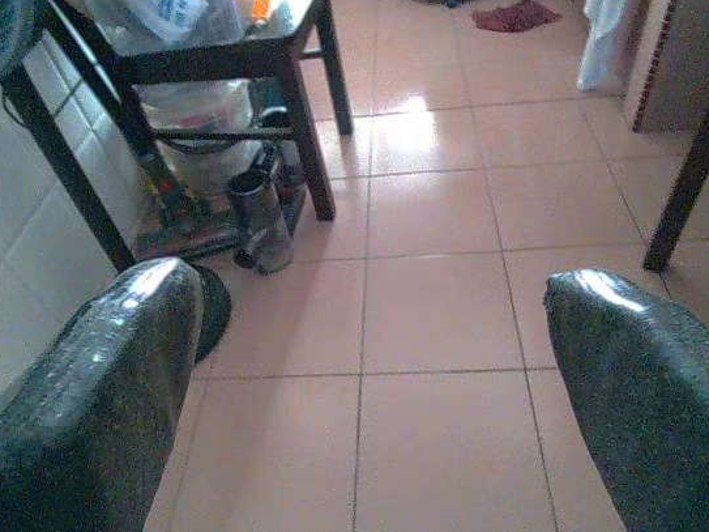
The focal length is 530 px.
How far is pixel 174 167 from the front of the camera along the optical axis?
1.185 m

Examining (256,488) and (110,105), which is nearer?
(256,488)

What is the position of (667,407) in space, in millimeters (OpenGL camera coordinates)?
(39, -18, -66)

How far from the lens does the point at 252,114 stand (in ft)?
4.033

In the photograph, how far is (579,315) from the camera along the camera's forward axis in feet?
0.285

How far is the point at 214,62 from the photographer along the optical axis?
0.929 meters

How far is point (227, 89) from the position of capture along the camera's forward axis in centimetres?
111.1

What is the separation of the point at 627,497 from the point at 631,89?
1.433 meters

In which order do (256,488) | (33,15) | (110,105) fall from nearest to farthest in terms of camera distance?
(33,15) < (256,488) < (110,105)

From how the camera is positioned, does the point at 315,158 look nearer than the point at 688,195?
No

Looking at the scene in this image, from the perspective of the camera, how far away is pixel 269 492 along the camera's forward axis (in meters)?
0.822

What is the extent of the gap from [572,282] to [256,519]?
824 mm

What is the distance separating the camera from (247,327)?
3.364ft

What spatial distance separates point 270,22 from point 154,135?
0.355 meters

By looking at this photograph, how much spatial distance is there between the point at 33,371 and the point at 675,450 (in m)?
0.079

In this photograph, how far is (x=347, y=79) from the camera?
1617 mm

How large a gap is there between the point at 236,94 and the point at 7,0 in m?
0.619

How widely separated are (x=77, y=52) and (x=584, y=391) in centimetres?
106.6

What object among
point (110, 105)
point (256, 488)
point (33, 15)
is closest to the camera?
point (33, 15)

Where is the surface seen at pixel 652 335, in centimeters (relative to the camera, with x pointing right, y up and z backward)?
(4.0, -0.9, -7.0)

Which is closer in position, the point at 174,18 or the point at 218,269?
the point at 174,18

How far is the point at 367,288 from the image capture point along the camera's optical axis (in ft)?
3.437

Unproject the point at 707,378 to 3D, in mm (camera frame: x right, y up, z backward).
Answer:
(42, -13, -63)
